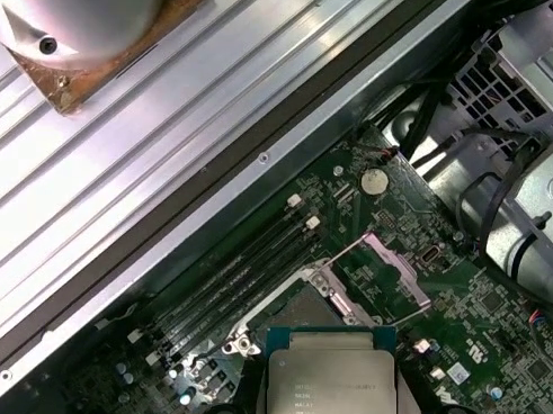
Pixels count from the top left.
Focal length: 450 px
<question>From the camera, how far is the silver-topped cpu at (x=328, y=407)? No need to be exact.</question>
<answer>approx. 6 inches</answer>
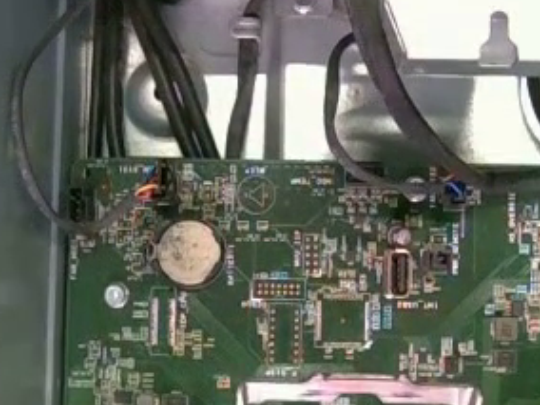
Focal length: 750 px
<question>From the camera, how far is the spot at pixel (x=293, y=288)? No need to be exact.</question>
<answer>approx. 9 inches</answer>
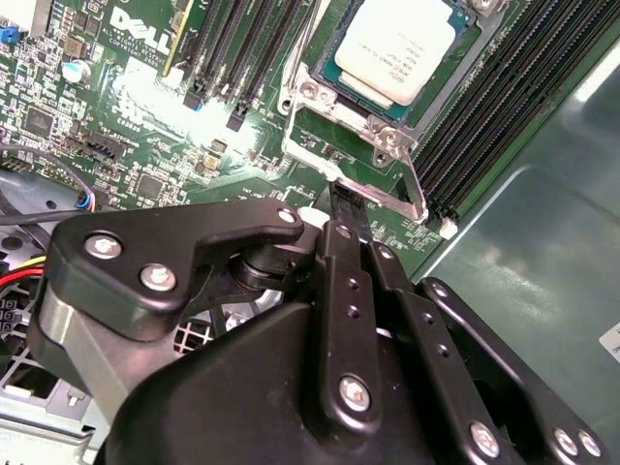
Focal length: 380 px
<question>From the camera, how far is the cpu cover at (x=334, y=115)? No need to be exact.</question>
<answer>approx. 7 inches</answer>
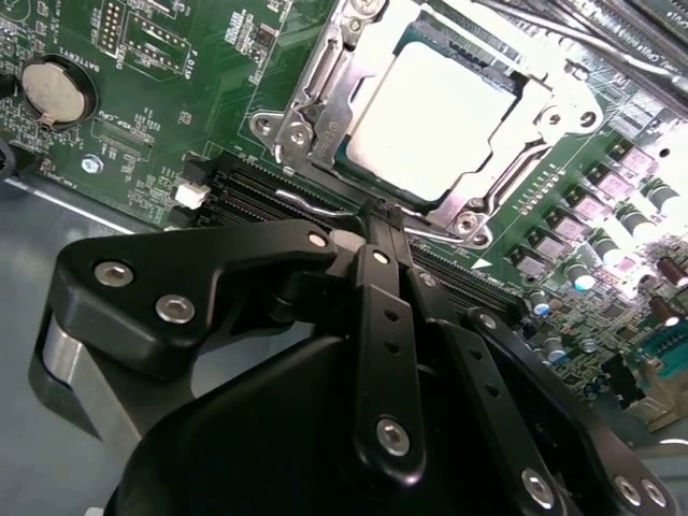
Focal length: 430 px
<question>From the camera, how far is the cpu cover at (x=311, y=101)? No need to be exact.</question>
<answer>approx. 5 inches</answer>
